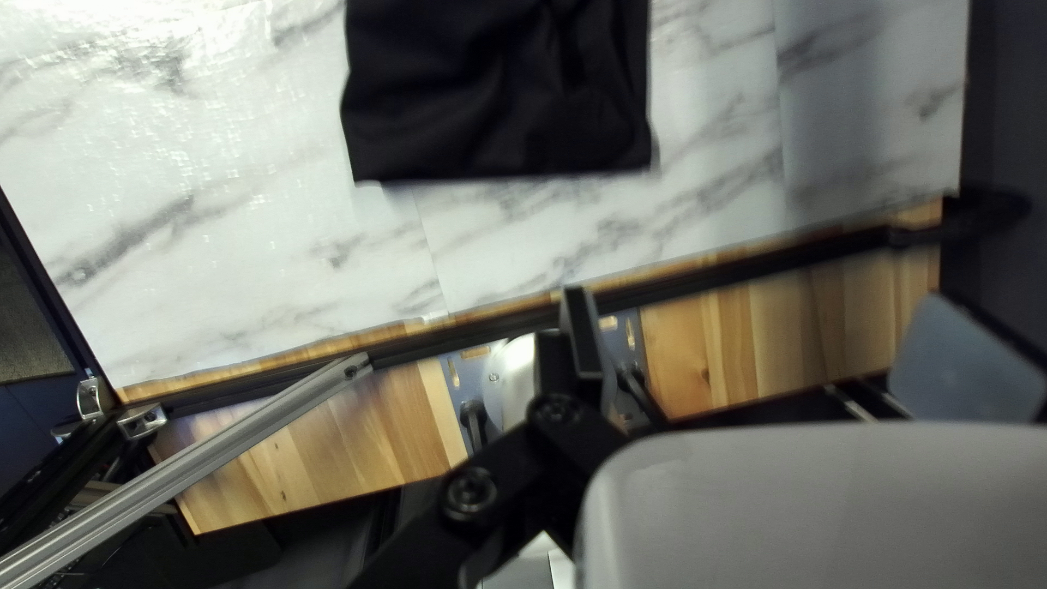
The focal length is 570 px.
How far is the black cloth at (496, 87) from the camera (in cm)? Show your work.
Physical size ≈ 23.0 cm
Edge pixels: (345, 90), (646, 85)
Size in pixels = √((646 − 345)² + (90 − 85)²) = 301 px
Distance = focal length × physical size ÷ size in pixels = 570 × 23.0 ÷ 301 = 43.6 cm
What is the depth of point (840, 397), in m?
0.578
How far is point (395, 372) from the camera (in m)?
0.532
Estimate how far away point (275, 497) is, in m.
0.572
